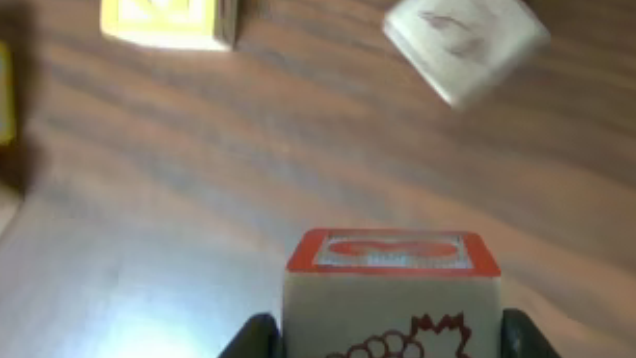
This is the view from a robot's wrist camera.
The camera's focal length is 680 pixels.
Estimate, in the real 3D scene, the distance from pixel [289, 290] to pixel [379, 132].
Answer:
123 millimetres.
Estimate, in the real 3D scene, the distance from pixel [497, 319] to pixel [181, 69].
Answer:
150 millimetres.
Estimate, in the real 3D scene, the distance from pixel [25, 221] to pixel [364, 15].
Answer:
123 millimetres.
Now determine: pixel [477, 34] or pixel [497, 319], which is farther from the camera?
Answer:
Pixel [477, 34].
camera to pixel [379, 132] distance pls
Answer:
208 millimetres.
